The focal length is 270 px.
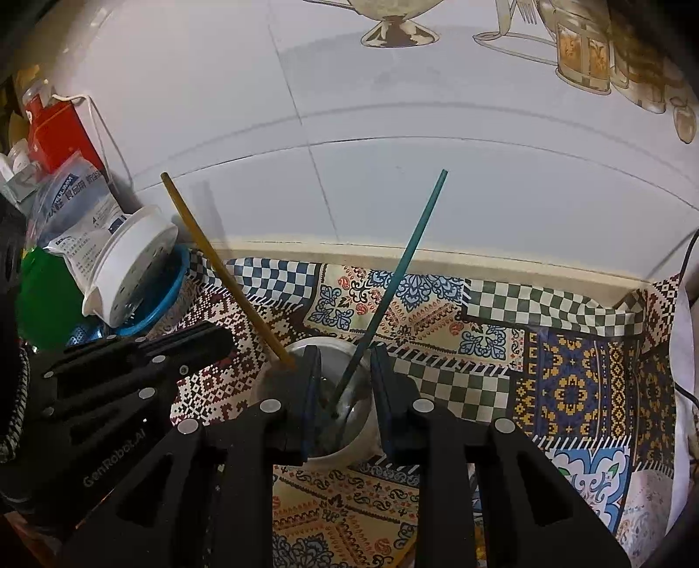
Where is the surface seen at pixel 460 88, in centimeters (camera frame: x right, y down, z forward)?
(8.7, -14.6, 14.2)

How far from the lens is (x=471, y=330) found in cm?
25.5

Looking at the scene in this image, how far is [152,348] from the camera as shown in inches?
4.42

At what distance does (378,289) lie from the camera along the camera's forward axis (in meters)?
0.30

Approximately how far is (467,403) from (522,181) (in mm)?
203

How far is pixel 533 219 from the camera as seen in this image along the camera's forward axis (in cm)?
20.3

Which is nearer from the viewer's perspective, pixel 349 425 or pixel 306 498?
pixel 349 425

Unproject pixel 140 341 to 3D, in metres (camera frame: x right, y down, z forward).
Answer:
(-0.110, 0.029, 0.115)

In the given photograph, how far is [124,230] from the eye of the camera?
24.4cm

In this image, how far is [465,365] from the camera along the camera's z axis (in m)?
0.23

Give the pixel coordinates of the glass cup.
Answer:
(337, 393)

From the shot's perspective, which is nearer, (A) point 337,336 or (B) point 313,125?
(B) point 313,125

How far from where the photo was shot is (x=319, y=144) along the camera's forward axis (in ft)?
0.72

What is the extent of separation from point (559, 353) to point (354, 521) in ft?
0.83

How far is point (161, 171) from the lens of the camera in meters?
0.30

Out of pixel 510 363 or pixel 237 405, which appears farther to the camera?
pixel 237 405

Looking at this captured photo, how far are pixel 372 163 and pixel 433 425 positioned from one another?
0.711 feet

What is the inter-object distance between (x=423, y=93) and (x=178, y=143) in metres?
0.28

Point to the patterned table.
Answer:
(568, 385)
